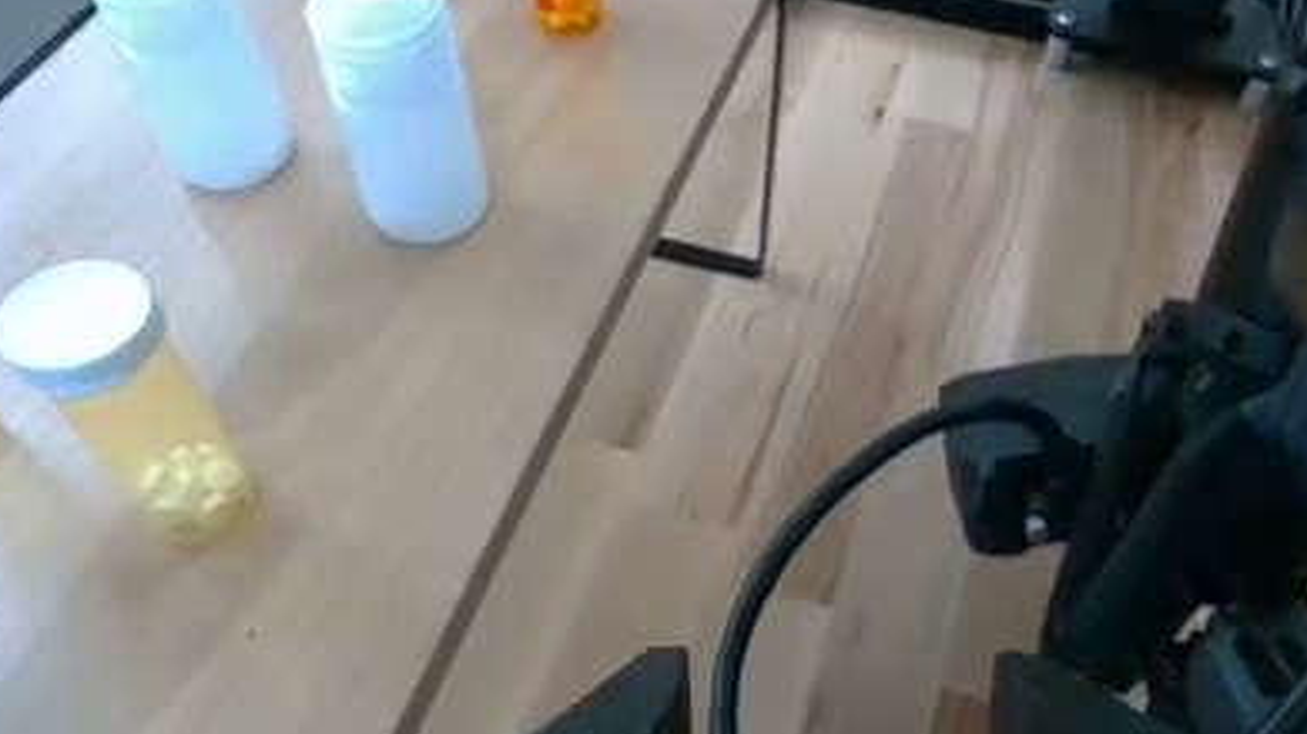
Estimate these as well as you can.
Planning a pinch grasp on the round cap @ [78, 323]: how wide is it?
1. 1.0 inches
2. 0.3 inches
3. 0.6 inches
1
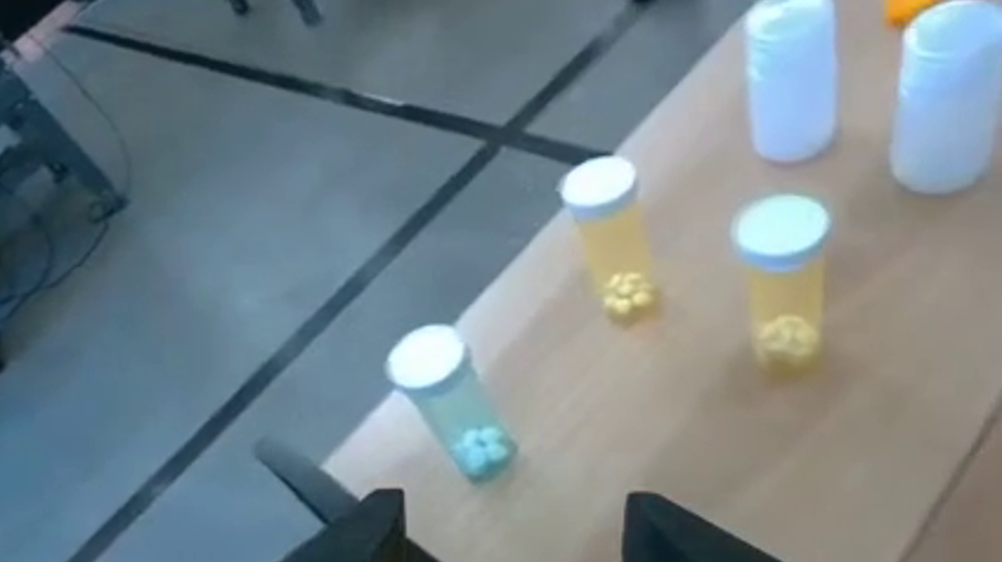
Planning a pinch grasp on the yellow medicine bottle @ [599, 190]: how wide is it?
0.9 inches.
